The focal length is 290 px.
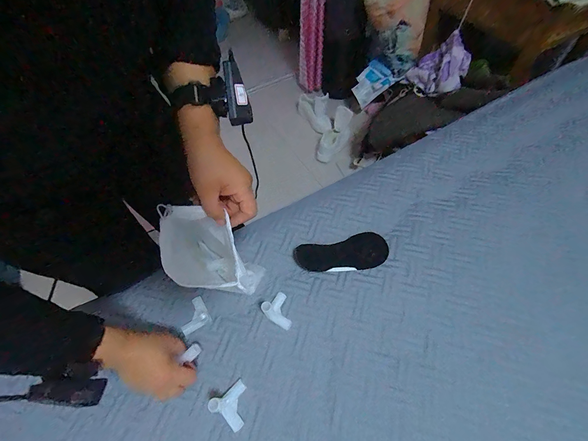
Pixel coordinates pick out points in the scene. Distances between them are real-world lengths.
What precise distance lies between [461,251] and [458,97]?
32.16 inches

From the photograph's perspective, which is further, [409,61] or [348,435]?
[409,61]

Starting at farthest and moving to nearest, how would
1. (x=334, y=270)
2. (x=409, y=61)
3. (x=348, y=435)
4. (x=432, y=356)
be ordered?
1. (x=409, y=61)
2. (x=334, y=270)
3. (x=432, y=356)
4. (x=348, y=435)

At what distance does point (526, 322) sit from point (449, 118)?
2.985 ft

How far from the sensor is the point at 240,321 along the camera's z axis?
55.0 cm

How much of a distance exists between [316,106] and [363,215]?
3.709ft

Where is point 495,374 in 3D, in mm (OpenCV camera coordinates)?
(341, 260, 486)

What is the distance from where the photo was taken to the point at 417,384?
0.48 meters

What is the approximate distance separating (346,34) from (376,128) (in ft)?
1.66

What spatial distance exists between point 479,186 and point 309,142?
1004mm

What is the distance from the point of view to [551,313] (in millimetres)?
541

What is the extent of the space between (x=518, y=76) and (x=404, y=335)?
3.388ft

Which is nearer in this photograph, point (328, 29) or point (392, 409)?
point (392, 409)

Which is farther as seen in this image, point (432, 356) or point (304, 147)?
point (304, 147)

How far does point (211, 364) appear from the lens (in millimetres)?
510

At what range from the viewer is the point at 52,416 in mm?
471

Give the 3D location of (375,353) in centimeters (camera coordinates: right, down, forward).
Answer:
(14.4, 23.6, 50.7)

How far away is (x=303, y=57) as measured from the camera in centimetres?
160.6

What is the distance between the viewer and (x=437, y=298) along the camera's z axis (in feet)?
1.83

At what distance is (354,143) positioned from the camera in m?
1.45

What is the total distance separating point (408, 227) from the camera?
2.132 ft

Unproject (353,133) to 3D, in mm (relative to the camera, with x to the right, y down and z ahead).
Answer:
(304, -447, 1476)

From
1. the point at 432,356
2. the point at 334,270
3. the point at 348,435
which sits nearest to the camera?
the point at 348,435
